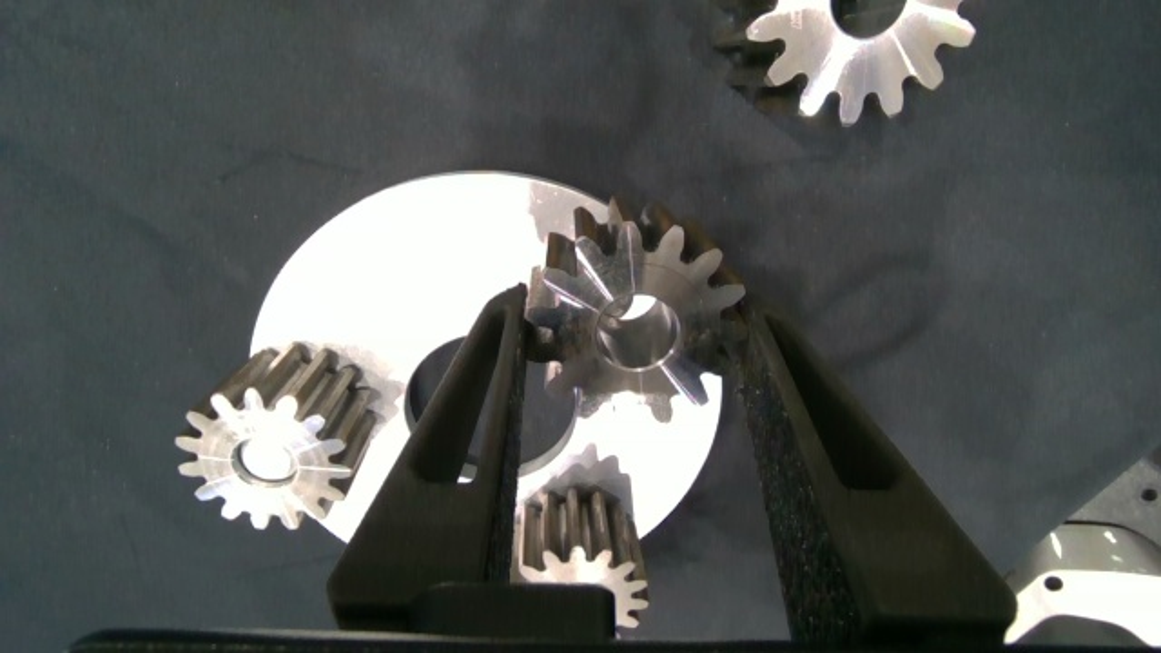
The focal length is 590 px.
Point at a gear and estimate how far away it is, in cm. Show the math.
Pixel: (619, 341)
Opposite edges: (532, 286), (712, 347)
Size in pixels = √((712 − 532)² + (347 − 286)²) = 190 px
Real size ≈ 3.6 cm
Distance from the camera = focal length × real size ÷ size in pixels = 590 × 3.6 ÷ 190 = 11.2 cm
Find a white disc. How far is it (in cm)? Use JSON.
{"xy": [385, 287], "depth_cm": 16.0}
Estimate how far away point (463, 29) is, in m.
0.143
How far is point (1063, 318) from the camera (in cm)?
18.6
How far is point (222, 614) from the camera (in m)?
0.210
